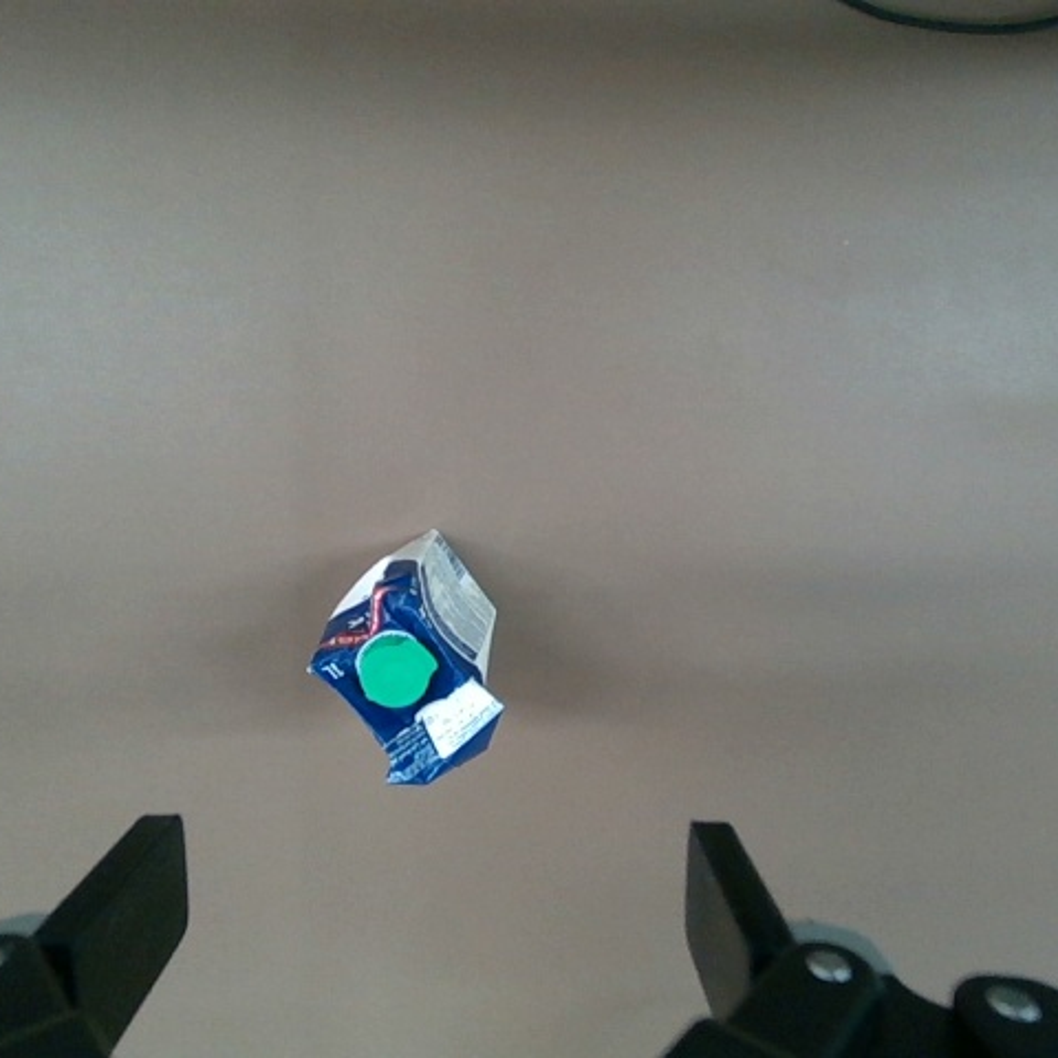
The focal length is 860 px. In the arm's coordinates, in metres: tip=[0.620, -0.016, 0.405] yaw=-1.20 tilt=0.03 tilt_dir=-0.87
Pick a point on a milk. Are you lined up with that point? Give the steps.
Milk: pixel (408, 660)
Spot straight below the gripper: (460, 562)
Error right in the picture ≈ -0.022 m
Error up in the picture ≈ -0.017 m
Picture right, in the arm's axes = (cos(yaw), sin(yaw)) = (cos(-1.20), sin(-1.20)) = (0.362, -0.932)
Picture up, in the arm's axes = (-sin(yaw), cos(yaw)) = (0.932, 0.362)
Move = error right × picture right + error up × picture up = -0.022 × (0.362, -0.932) + (-0.017) × (0.932, 0.362) = (-0.024, 0.014) m
New position = tip + move = (0.620, -0.016) + (-0.024, 0.014) = (0.596, -0.002) m
Distance to move = √((-0.024)² + 0.014²) = 0.028 m
Lined up (within 0.02 m)? 0.028 ≥ 0.02, so no
